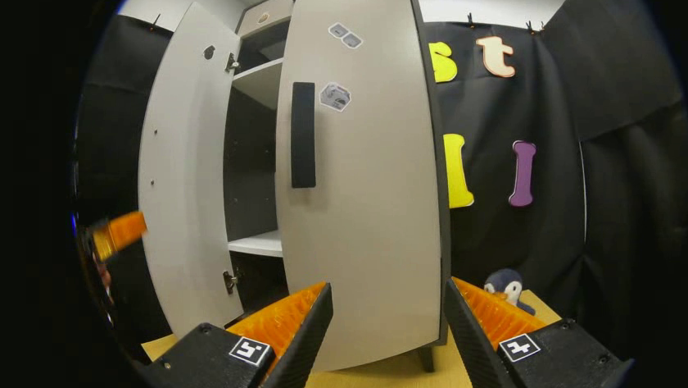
Input: Can you tell how far the small toy penguin near 506,288 is from the camera?
A) 48 cm
B) 101 cm
C) 69 cm
D) 33 cm
Output: A
Input: The small toy penguin near 506,288 to the spot at 201,203, how far?
A) 137 cm
B) 242 cm
C) 44 cm
D) 77 cm
Output: D
Input: how much further back is the spot at 525,86 compared to the spot at 201,203
A) 51 cm
B) 31 cm
C) 84 cm
Output: B
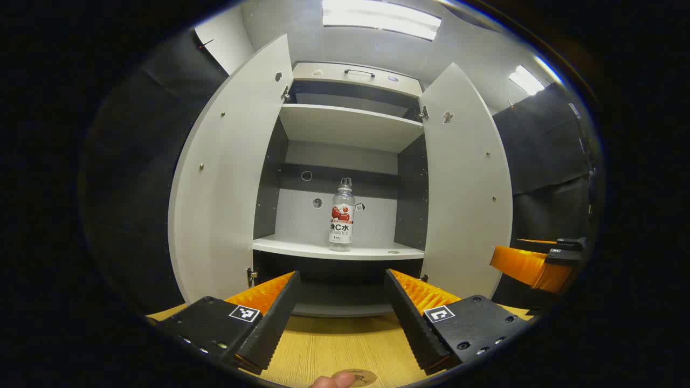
Input: Can you tell how far the spot at 321,144 is from the camera?
A) 69 cm
B) 35 cm
Output: A
Input: The spot at 306,157 to the spot at 464,302, how far?
A) 70 cm
B) 32 cm
Output: A
Input: how much further back is the spot at 435,201 compared to the spot at 464,302
A) 19 cm
B) 35 cm
Output: B
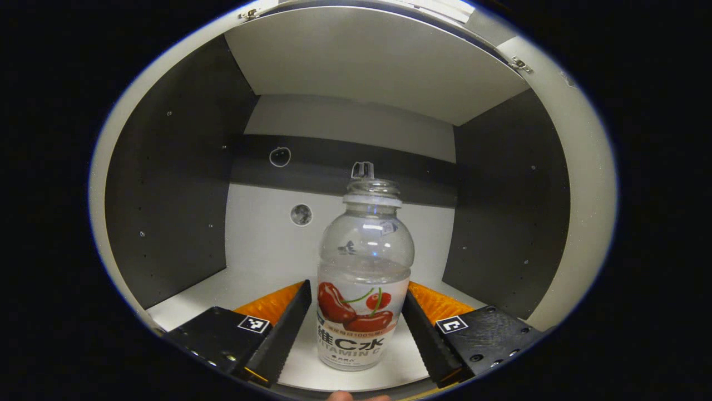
Input: Can you tell how far the bottle near 361,278 is from the camera?
A) 9 cm
B) 4 cm
C) 2 cm
Output: A
Input: The spot at 367,199 to the bottle near 361,278, how far?
A) 1 cm
B) 2 cm
C) 5 cm
D) 10 cm
Output: C
Input: how much further back is the spot at 492,146 compared to the spot at 367,199
A) 14 cm
B) 27 cm
C) 7 cm
D) 4 cm
Output: A
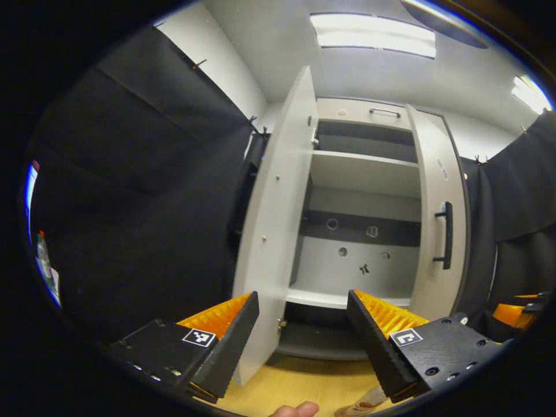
Input: Can you tell how far the pale cabinet near 364,174 is from the camera?
A) 31 cm
B) 54 cm
C) 18 cm
Output: B
Input: The spot at 409,219 to the pale cabinet near 364,174, how far?
A) 30 cm
B) 15 cm
Output: A
